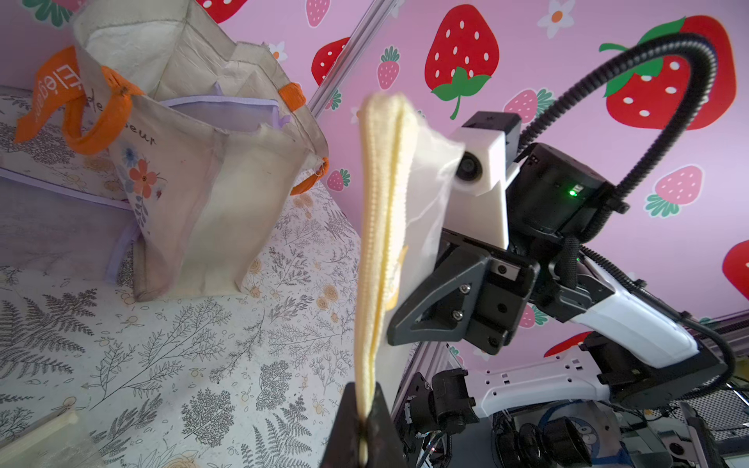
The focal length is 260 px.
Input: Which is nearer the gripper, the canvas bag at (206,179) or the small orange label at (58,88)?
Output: The canvas bag.
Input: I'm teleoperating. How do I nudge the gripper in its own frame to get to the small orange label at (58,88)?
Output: Left: 33.6 cm, up: 10.0 cm and forward: 26.6 cm.
